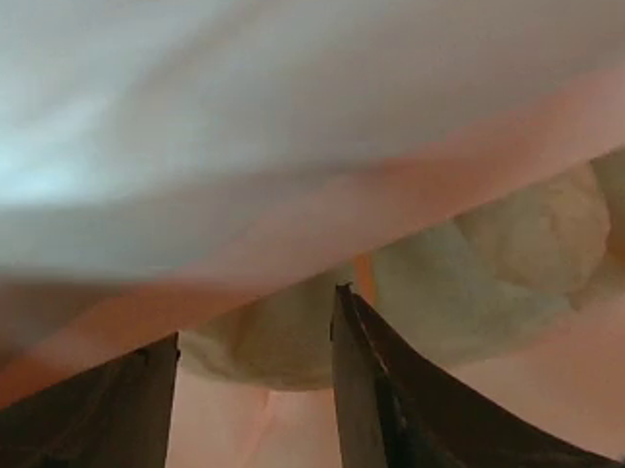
Q1. Point 282,111: more than 45 mm from the lens or not? Yes or no?
A1. yes

Q2. How far from the camera would you say point 243,107 is?
A2. 86 mm

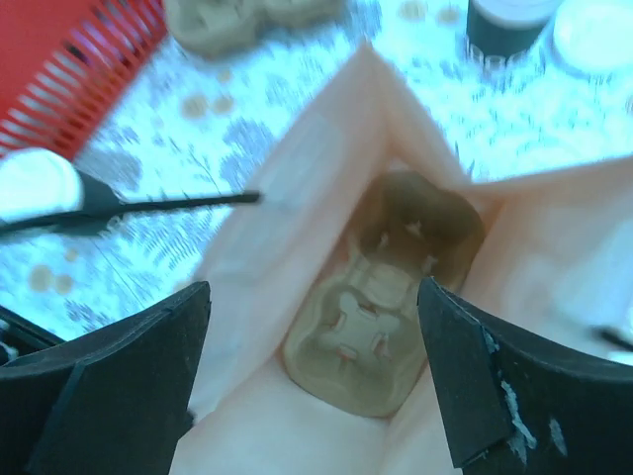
Q3. Point 504,416: more than 36 mm from the lens or not? Yes or no?
A3. yes

Q4. How far from the camera would you say point 170,76 is?
A4. 506 mm

